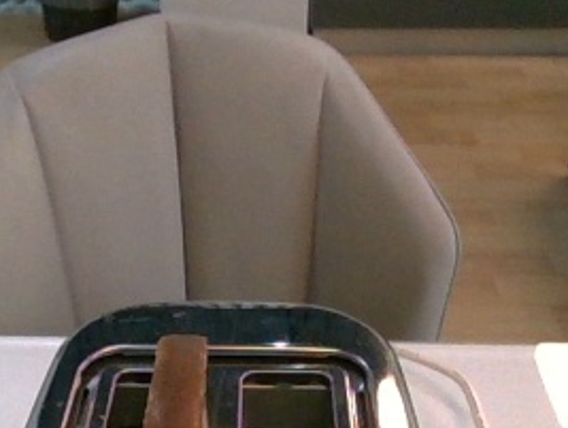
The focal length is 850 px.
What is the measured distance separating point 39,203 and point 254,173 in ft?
0.729

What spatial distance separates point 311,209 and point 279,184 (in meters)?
0.044

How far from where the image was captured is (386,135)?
87.6cm

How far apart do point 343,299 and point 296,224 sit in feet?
0.306

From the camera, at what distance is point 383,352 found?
0.373 meters

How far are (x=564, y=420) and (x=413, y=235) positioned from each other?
0.275 meters

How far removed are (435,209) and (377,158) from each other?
7.6 cm

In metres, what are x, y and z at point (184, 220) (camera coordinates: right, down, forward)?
(-0.107, 0.008, 0.901)

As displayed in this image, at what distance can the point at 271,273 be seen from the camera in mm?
915

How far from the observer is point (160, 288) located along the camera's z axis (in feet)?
2.937

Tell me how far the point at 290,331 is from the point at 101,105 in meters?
0.524

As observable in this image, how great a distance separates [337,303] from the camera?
91.1 cm

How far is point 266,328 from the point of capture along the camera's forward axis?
38.2 cm

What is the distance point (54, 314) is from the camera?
0.827 m

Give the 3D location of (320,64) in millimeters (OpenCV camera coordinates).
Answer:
(35, -150, 885)

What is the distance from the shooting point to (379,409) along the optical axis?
34.0 centimetres

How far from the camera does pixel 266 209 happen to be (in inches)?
35.42

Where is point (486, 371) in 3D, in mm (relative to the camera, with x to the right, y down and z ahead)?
(159, 125, 675)
